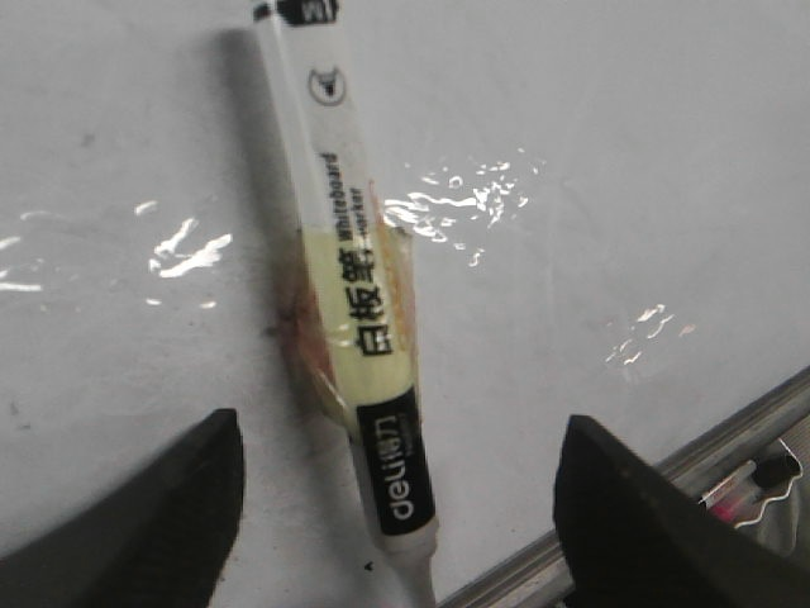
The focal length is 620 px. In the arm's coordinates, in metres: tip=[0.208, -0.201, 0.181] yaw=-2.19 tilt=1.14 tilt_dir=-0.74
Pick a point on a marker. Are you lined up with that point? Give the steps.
Marker: pixel (356, 279)
Where the gripper would land if lowered vertically: (355, 533)
Gap right in the image ≈ -0.017 m
Gap up in the image ≈ 0.020 m
Image right, in the arm's axes = (cos(yaw), sin(yaw)) = (cos(-2.19), sin(-2.19)) = (-0.580, -0.814)
Image up, in the arm's axes = (-sin(yaw), cos(yaw)) = (0.814, -0.580)
Move = gap right · image right + gap up · image up = -0.017 · (-0.580, -0.814) + 0.020 · (0.814, -0.580) = (0.026, 0.002) m
Goal = tip + move = (0.208, -0.201) + (0.026, 0.002) = (0.234, -0.199) m
Distance to move = √(0.026² + 0.002²) = 0.026 m
Lined up (within 0.02 m)? 0.026 ≥ 0.02, so no
